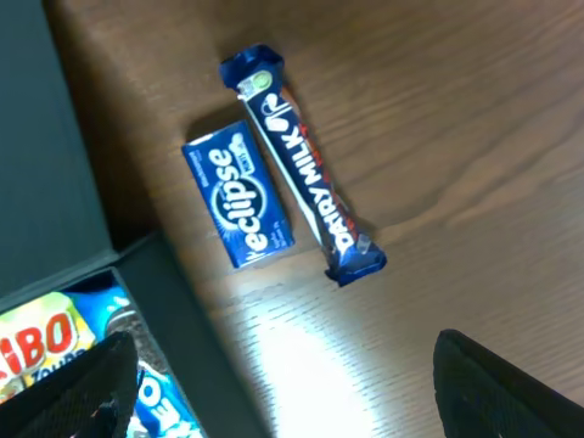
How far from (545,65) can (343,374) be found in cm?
23.7

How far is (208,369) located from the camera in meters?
0.221

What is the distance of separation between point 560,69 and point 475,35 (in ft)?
0.196

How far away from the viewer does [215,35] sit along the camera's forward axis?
0.746 feet

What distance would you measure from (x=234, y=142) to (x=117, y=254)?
0.089 meters

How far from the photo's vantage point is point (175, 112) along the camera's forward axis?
0.232 metres

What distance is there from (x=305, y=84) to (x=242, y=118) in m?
0.043

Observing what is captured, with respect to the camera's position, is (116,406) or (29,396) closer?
(29,396)

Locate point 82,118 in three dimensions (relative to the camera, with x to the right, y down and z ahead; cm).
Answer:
(-12.4, -5.9, 22.8)

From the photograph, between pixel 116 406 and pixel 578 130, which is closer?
pixel 116 406

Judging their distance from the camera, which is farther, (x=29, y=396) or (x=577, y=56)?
(x=577, y=56)

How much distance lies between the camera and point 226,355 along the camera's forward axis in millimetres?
259

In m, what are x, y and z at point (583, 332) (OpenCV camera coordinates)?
(0.205, 0.080, 0.281)

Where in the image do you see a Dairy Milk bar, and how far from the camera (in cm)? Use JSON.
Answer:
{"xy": [305, 170], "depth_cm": 21.5}

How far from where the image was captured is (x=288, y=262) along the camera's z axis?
0.254m

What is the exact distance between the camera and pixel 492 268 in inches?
10.50

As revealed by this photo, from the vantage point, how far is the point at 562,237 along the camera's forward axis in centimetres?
26.8

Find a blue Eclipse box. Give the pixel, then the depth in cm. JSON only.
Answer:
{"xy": [240, 203], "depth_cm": 22.3}

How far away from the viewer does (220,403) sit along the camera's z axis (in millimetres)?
219
